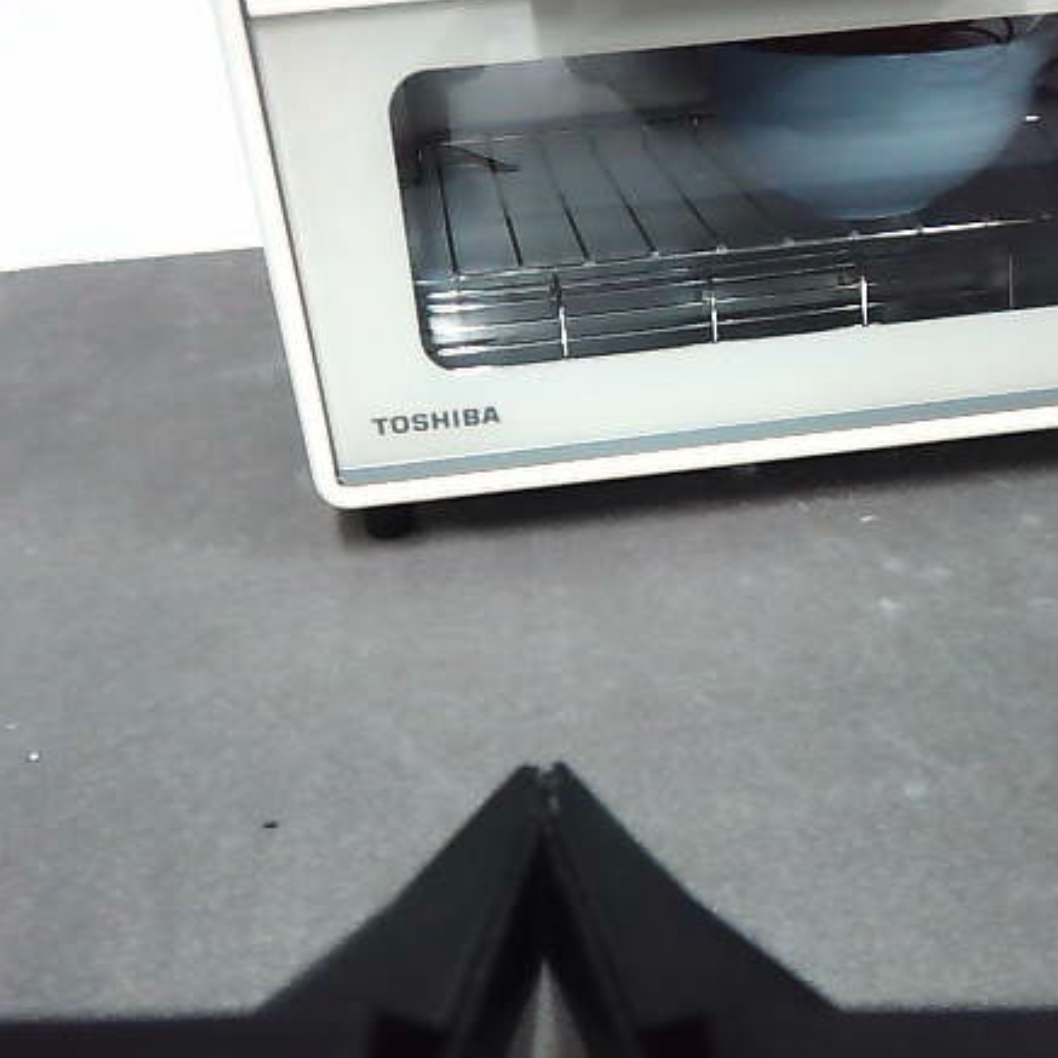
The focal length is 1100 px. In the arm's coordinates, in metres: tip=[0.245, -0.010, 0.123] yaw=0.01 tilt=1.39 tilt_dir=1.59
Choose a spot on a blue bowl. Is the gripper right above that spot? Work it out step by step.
Blue bowl: pixel (867, 117)
Where the gripper would land: below the image
Error right in the image: about 0.098 m
Error up in the image: about 0.251 m
Image right, in the arm's axes = (cos(yaw), sin(yaw)) = (cos(0.01), sin(0.01)) = (1.000, 0.010)
Image up, in the arm's axes = (-sin(yaw), cos(yaw)) = (-0.010, 1.000)
Move = error right * image right + error up * image up = 0.098 * (1.000, 0.010) + 0.251 * (-0.010, 1.000) = (0.095, 0.252) m
Target = tip + move = (0.245, -0.010) + (0.095, 0.252) = (0.340, 0.242) m
Length of the move = sqrt(0.095^2 + 0.252^2) = 0.269 m
Lined up (within 0.02 m)? 0.269 >= 0.02, so no
